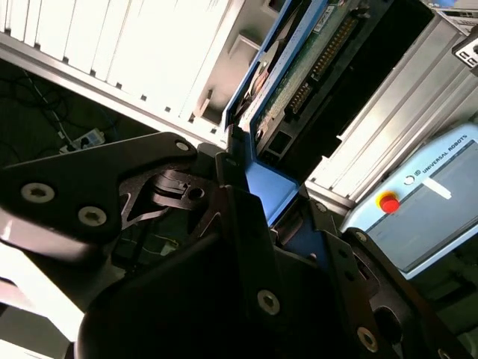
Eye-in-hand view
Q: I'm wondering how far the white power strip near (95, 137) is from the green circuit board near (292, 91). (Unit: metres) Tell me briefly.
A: Straight line: 1.449 m.
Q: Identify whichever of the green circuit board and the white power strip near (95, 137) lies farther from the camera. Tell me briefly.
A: Looks like the white power strip.
